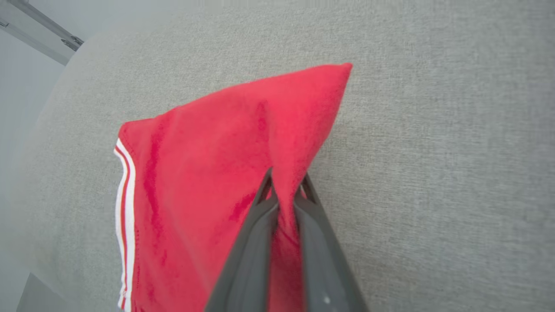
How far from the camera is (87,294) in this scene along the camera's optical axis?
0.762 feet

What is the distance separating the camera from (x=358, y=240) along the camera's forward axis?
0.148m

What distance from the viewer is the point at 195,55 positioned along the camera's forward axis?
0.274m

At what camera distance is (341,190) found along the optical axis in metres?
0.161

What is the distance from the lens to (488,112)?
0.476 ft

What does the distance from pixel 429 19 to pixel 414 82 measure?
0.071 m

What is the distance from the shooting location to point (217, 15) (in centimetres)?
29.9

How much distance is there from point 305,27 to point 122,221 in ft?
0.921

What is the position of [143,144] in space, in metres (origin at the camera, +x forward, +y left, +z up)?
(0.199, 0.126, 0.010)

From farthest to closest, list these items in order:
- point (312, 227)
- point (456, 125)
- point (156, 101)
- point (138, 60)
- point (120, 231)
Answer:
point (138, 60), point (156, 101), point (120, 231), point (456, 125), point (312, 227)

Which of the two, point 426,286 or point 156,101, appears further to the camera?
point 156,101

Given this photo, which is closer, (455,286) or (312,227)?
(312,227)

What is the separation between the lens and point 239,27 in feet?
0.877

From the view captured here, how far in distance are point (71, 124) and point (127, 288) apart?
0.297 meters

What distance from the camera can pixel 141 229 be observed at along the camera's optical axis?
18.9 cm

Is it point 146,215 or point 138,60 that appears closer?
point 146,215

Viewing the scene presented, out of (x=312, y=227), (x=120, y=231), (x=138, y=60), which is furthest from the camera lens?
(x=138, y=60)

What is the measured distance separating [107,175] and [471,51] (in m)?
0.395

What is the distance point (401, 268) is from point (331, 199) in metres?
0.061

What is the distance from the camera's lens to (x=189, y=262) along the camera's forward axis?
0.523ft

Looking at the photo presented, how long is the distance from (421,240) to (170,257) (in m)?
0.183

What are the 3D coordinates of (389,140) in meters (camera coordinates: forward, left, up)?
(0.161, -0.085, 0.011)

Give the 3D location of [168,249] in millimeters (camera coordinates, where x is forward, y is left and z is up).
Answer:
(171, 88, -77)
